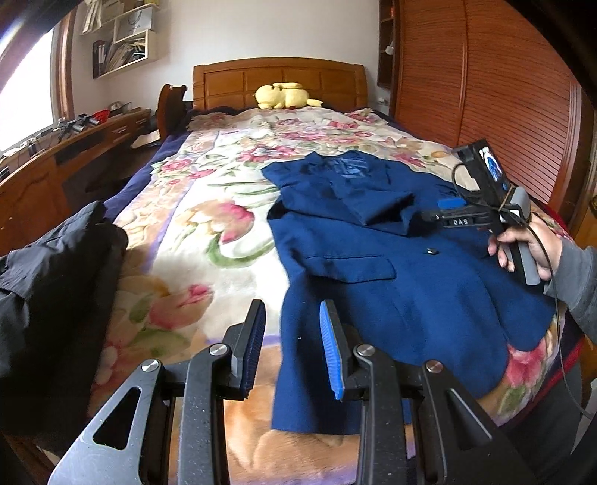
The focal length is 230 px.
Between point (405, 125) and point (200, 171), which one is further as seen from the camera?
point (405, 125)

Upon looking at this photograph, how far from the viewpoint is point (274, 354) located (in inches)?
8.09

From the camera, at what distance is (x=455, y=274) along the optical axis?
24.8 centimetres

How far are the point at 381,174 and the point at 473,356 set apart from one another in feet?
1.621

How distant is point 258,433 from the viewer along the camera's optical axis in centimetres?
12.8

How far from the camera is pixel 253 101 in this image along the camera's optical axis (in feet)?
4.879

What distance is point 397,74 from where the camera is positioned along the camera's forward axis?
1209mm

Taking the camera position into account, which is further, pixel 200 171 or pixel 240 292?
pixel 200 171

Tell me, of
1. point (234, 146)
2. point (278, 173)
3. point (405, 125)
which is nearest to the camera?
point (278, 173)

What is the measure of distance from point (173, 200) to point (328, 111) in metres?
1.314

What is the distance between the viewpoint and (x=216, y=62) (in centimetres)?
131.4

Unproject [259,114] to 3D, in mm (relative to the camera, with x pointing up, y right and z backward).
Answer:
(870, -209, -1278)

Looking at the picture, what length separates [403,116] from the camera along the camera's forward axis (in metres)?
1.349

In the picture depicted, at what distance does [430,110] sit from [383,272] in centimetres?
141.3

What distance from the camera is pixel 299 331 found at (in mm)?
182

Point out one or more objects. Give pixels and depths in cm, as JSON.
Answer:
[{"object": "dark blue woollen blazer-style jacket", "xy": [373, 269], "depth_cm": 28.7}]

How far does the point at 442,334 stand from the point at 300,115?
58.34 inches

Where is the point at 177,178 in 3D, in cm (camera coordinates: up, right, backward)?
(20.8, -33.3, -58.4)
